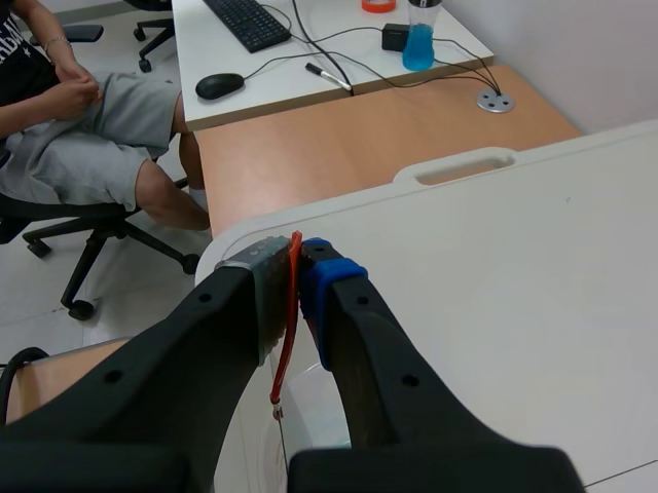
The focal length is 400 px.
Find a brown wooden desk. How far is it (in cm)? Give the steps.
Location: (360, 145)
Edges: (206, 183), (538, 93)
Apparent span = √((538 − 206)² + (183 − 93)²) = 344 px
Actual span ≈ 68.2 cm
Distance = focal length × actual span ÷ apparent span = 400 × 68.2 ÷ 344 = 79.3 cm
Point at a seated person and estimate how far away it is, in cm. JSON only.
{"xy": [86, 134], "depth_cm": 100.1}
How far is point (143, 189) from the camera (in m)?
0.946
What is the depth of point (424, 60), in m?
0.862
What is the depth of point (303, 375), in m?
0.290
